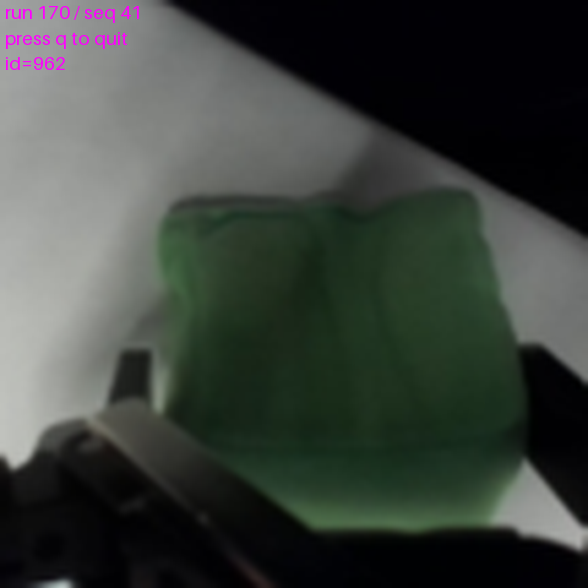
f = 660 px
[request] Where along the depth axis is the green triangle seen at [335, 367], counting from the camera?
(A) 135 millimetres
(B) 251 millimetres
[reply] (A) 135 millimetres
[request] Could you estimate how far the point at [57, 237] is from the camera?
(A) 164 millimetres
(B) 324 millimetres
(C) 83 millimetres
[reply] (A) 164 millimetres
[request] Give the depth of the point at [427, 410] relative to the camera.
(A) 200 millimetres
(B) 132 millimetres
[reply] (B) 132 millimetres
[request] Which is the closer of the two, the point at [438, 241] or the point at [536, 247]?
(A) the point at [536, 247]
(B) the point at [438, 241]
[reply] (B) the point at [438, 241]
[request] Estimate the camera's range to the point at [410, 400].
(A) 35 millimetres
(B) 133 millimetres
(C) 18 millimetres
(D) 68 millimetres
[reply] (B) 133 millimetres
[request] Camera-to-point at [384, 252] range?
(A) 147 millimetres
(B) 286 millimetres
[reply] (A) 147 millimetres
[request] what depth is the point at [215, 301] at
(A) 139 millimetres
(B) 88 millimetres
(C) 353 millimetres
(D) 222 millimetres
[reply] (A) 139 millimetres
